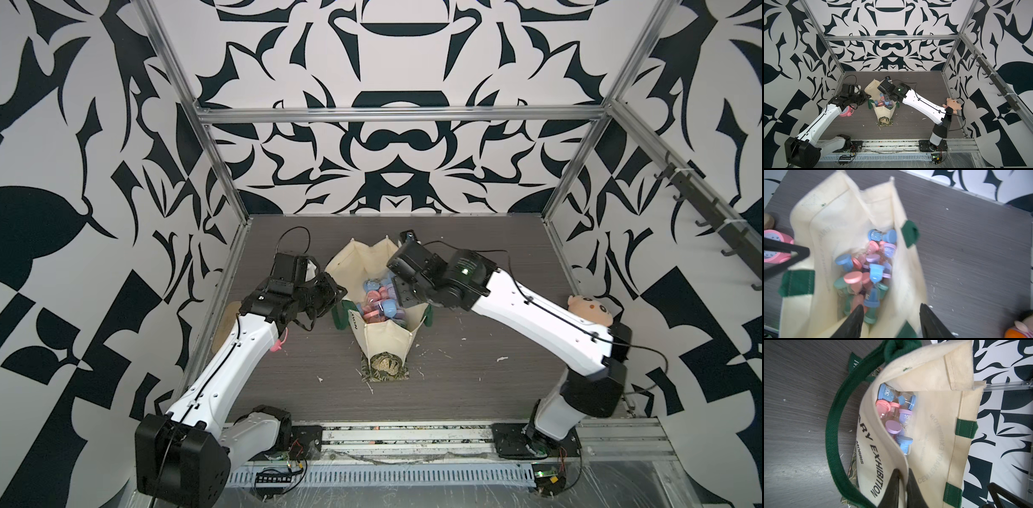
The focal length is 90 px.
### Looking at this photo, what's the depth of the pink alarm clock at (786, 238) in inches? Format: JSON
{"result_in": 13.2}

### Looking at this photo, what's the depth of the surface at (959, 190) in inches? Format: JSON
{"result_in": 17.5}

### Looking at this photo, what's the depth of the surface at (783, 249) in inches? Format: JSON
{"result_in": 5.2}

### Looking at this photo, what's the depth of the surface at (974, 318) in inches? Format: JSON
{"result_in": 13.2}

### Looking at this photo, what's the depth of the surface at (871, 201) in inches? Format: JSON
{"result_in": 7.0}

### Looking at this photo, what's the depth of the surface at (826, 260) in inches? Format: JSON
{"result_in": 7.9}

